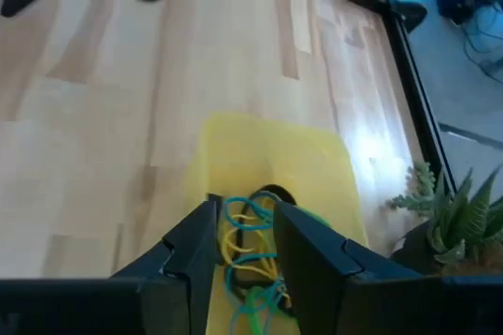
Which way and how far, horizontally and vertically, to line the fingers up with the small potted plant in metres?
0.156 to the right, 0.068 down
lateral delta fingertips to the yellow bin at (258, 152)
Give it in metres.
0.020 to the right
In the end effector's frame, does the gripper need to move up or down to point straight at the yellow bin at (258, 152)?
down
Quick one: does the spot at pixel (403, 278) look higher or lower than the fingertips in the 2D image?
lower
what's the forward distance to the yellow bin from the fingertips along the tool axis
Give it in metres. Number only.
0.158
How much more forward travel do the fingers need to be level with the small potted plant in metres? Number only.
0.081
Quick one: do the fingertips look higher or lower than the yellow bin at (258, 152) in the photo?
lower
